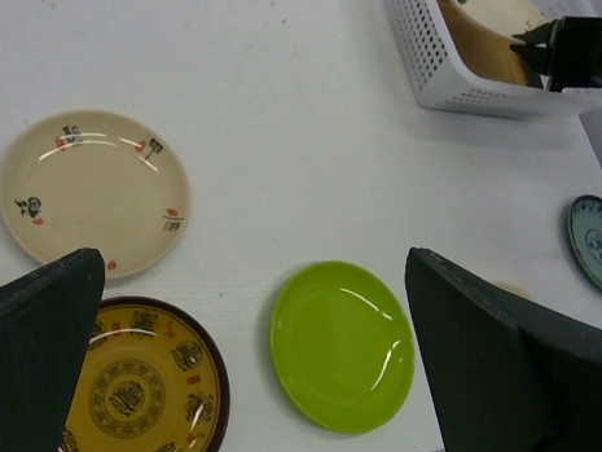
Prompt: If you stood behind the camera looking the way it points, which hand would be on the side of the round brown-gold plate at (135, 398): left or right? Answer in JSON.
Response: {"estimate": "left"}

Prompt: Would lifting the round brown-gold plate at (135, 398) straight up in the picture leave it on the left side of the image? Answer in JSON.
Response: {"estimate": "yes"}

